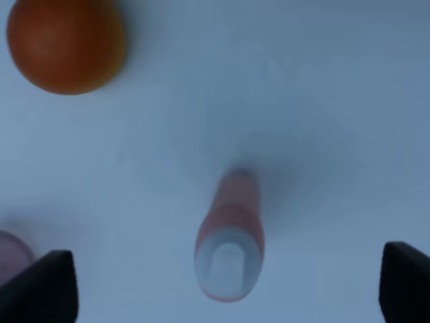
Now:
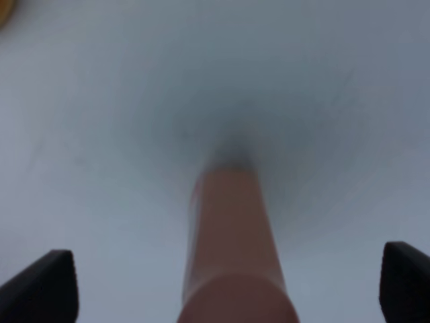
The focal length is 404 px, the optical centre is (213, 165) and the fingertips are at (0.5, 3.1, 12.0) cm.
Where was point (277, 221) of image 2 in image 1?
[269, 215]
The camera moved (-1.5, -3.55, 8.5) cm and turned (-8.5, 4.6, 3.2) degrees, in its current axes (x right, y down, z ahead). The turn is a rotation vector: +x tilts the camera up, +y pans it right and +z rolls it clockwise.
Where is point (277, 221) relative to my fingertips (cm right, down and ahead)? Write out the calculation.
Same point in image 1: (269, 215)
Lens distortion: small
Corrected for the turn = (269, 215) rotated by (8.5, -4.6, -3.2) degrees = (237, 152)
Parallax in y = 152 - 221 = -69 px
Pixels from centre = 152 - 165 = -13 px
Depth = (focal length * move down - pixels from centre * move ahead) / parallax = (404 * (-3.55) - (-13) * 8.5) / (-69) = (-1434.2 - (-110.5)) / (-69) = -1323.7 / (-69) = 19.2 cm
Right of the camera = (x - centre x) * depth / focal length = (277 - 213) * 19.2 / 404 = 3.0 cm
Down from the camera = (y - centre y) * depth / focal length = (221 - 165) * 19.2 / 404 = 2.7 cm
Offset = (right, down, depth) - fingertips = (3.0, 2.7, 19.2) - (0.5, 3.1, 12.0) = (2.5, -0.4, 7.2) cm
Between the fingers? no
